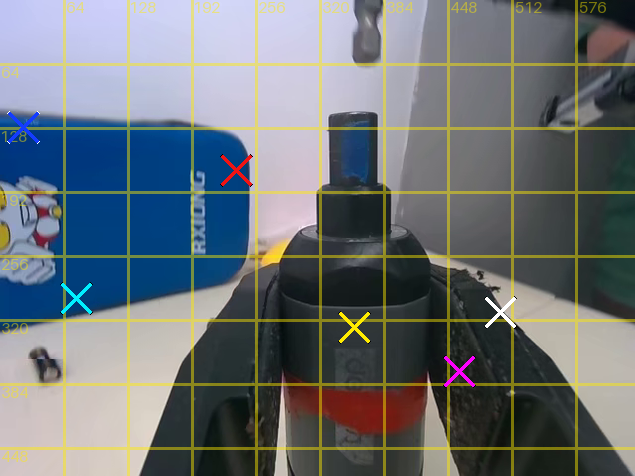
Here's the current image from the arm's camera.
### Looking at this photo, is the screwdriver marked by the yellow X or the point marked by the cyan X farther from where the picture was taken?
That's the point marked by the cyan X.

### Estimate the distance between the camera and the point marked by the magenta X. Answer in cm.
Looks like 6.8 cm.

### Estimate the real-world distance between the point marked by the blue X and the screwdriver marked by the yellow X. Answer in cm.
They're about 38.8 cm apart.

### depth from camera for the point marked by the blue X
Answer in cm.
Around 33.4 cm.

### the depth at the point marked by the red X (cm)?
I'd estimate 47.6 cm.

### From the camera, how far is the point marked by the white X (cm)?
Close to 6.7 cm.

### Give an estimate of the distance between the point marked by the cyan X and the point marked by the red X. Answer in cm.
Close to 22.2 cm.

